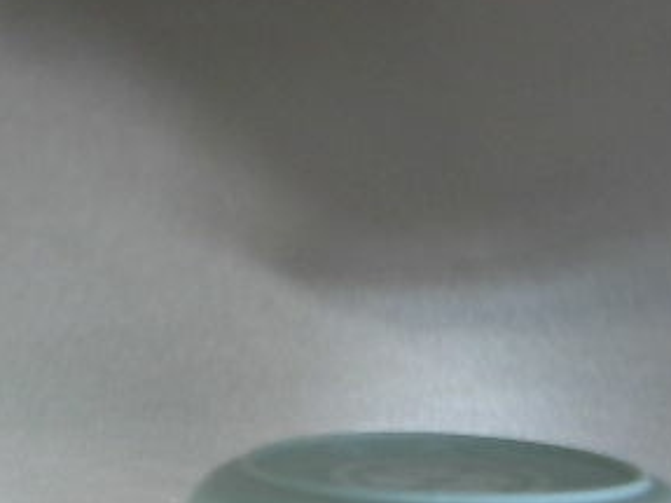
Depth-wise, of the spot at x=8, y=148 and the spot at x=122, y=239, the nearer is the spot at x=8, y=148.
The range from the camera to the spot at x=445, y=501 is 7.4cm.
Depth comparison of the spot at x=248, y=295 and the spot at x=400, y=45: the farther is the spot at x=248, y=295.
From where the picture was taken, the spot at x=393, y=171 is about 8.9cm away.
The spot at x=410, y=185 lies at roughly 9.2cm from the camera.
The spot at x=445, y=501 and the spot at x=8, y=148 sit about 4.3cm from each other.
